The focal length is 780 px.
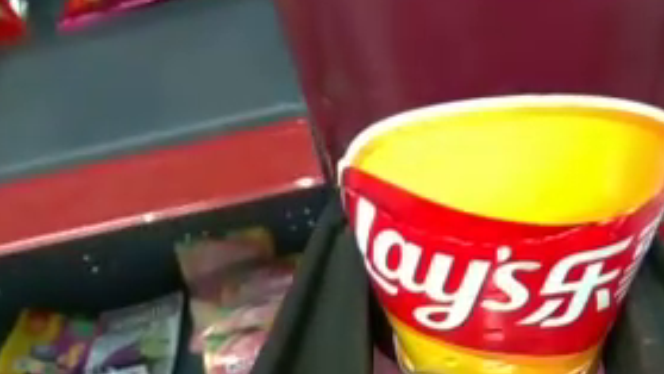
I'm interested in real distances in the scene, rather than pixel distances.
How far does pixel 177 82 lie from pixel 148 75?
0.03 meters

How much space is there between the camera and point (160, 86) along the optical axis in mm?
518

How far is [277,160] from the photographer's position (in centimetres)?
47.1

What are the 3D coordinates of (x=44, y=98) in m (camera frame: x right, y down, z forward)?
(-0.186, -0.056, 0.544)

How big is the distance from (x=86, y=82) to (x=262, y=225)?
1.342ft

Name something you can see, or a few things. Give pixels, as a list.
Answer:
- maroon crisp can (496, 39)

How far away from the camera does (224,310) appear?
2.895ft

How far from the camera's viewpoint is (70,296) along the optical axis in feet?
3.20

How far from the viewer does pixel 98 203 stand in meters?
0.49

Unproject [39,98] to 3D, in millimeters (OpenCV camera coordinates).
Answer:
(-189, -56, 546)

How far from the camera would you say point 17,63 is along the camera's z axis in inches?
23.43

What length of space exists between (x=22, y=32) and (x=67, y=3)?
1.85 inches

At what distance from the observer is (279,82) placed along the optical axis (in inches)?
19.14

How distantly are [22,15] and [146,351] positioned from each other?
1.311ft

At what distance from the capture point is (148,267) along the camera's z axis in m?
0.95
